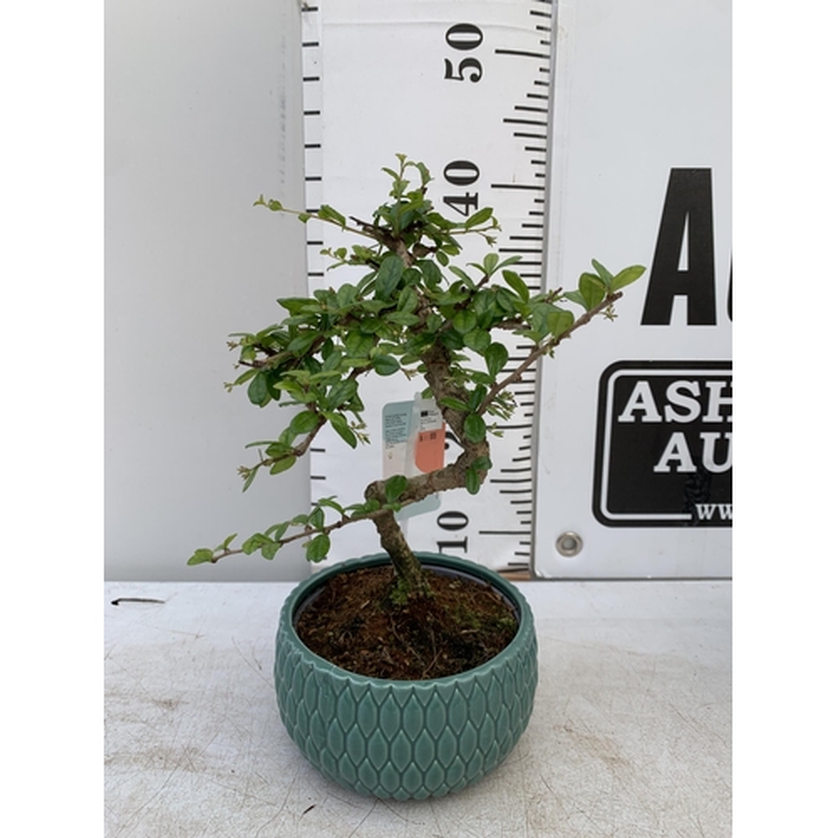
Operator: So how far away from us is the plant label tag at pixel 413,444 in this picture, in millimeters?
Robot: 939 mm
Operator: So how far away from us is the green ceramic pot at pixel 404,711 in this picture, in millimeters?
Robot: 798 mm
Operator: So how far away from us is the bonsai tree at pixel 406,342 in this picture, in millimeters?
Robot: 788 mm
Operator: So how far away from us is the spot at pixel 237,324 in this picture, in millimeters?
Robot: 1125 mm
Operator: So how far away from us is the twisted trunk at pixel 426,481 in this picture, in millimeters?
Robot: 865 mm
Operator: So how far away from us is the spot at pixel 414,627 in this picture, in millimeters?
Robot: 867 mm
